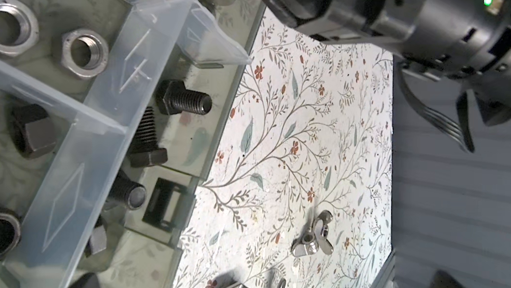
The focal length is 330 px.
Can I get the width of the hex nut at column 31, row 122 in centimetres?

About 2 cm.

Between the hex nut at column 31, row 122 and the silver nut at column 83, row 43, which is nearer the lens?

The hex nut.

